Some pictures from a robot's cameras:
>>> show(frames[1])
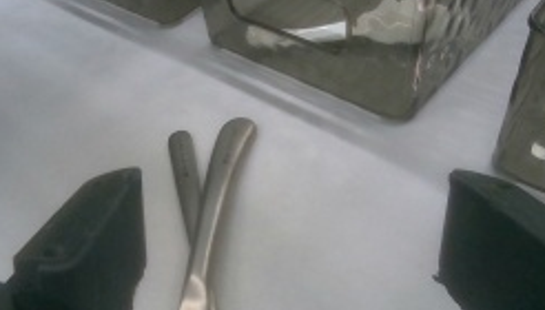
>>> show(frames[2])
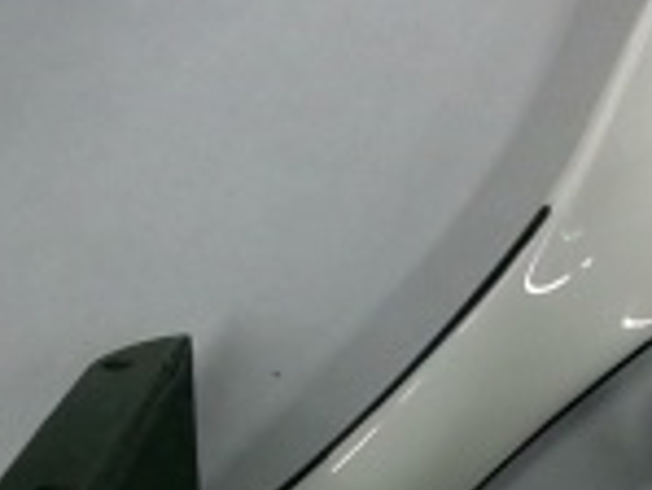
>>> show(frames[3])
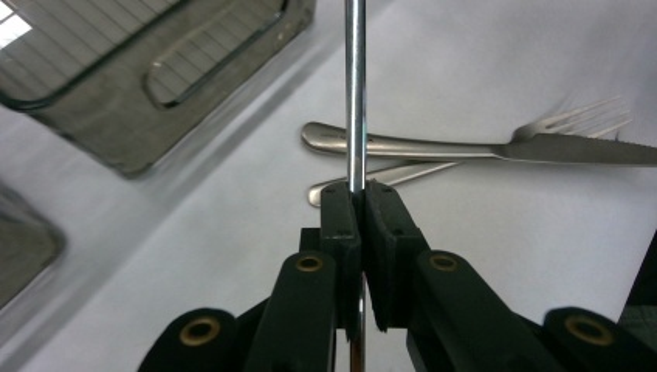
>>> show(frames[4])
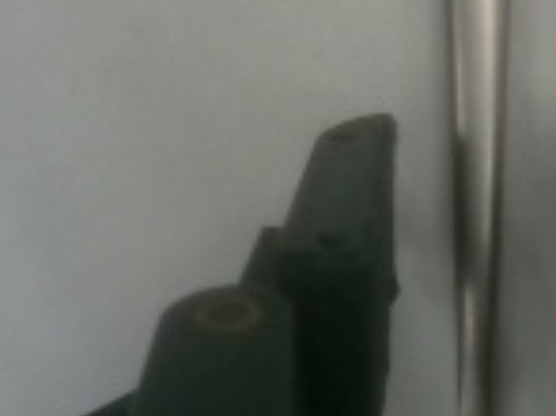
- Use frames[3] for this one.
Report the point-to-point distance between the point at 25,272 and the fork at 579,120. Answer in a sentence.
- The Euclidean distance from the point at 25,272 to the fork at 579,120 measures 31.1 cm.
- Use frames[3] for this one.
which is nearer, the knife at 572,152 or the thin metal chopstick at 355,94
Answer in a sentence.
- Of the thin metal chopstick at 355,94 and the knife at 572,152, the one nearer the lens is the thin metal chopstick.
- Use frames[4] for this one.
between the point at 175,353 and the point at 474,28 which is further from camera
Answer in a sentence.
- When the point at 175,353 and the point at 474,28 are compared by camera distance, the farther is the point at 474,28.
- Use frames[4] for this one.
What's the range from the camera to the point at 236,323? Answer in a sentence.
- The estimated depth of the point at 236,323 from the camera is 7.0 cm.
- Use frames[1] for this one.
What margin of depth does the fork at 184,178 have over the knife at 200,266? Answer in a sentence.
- The camera's distance to the fork at 184,178 is greater than its distance to the knife at 200,266 by 4.3 cm.
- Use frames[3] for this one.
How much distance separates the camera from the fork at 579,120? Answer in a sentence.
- The distance from the camera to the fork at 579,120 is 21.6 cm.
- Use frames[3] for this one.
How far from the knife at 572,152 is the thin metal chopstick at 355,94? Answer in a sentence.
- The direct distance between the thin metal chopstick at 355,94 and the knife at 572,152 works out to 16.6 cm.
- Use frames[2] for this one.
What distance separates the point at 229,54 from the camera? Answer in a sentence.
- The image puts the point at 229,54 at a depth of 11.4 cm.
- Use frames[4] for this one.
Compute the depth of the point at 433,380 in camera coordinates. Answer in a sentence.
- Looking through the camera, the point at 433,380 is about 11.9 cm away.
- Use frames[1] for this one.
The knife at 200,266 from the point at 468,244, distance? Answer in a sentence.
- distance from the knife at 200,266 to the point at 468,244 is roughly 12.7 cm
